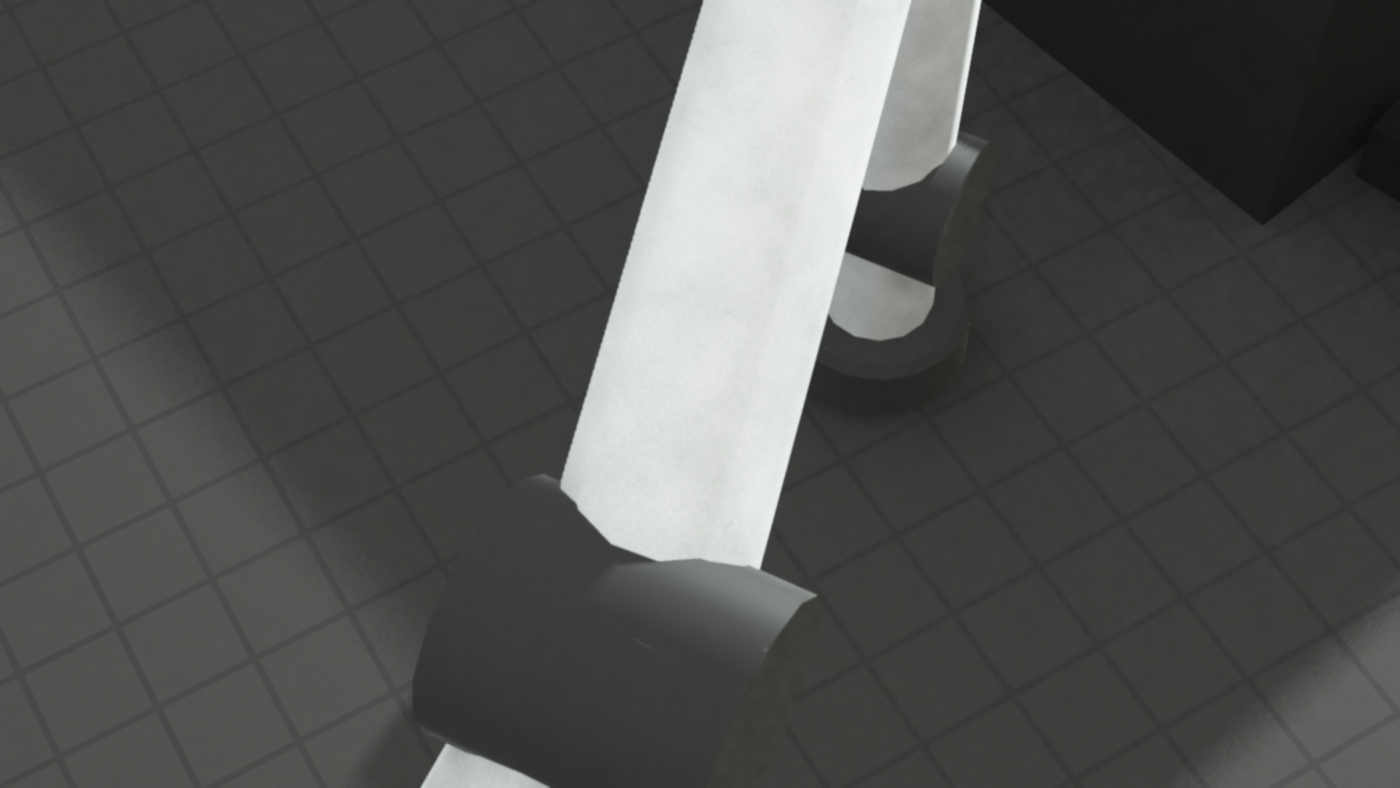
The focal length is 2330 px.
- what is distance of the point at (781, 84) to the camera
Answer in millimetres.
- about 510 mm
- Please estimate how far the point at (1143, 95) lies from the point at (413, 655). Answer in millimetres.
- about 411 mm
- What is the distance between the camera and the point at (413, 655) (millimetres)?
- about 922 mm
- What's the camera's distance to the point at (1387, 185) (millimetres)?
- about 1034 mm
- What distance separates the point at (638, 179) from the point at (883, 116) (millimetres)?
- about 221 mm
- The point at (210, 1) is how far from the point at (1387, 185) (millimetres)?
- about 552 mm
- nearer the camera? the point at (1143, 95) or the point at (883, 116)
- the point at (883, 116)
